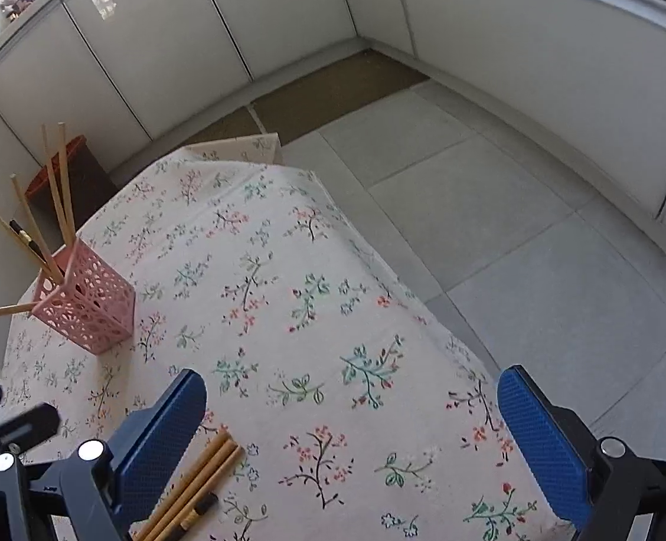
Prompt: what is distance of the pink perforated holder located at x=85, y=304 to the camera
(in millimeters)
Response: Approximately 292 millimeters.

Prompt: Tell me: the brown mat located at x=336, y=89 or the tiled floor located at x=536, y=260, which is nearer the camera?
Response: That's the tiled floor.

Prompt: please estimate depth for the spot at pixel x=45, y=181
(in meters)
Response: About 0.750 meters.

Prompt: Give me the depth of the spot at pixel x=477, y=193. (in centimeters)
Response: 63.8 centimeters.

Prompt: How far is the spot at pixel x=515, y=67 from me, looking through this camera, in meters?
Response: That's 0.537 meters.

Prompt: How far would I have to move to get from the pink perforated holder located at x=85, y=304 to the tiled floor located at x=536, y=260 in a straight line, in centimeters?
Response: Somewhere around 61.7 centimeters.

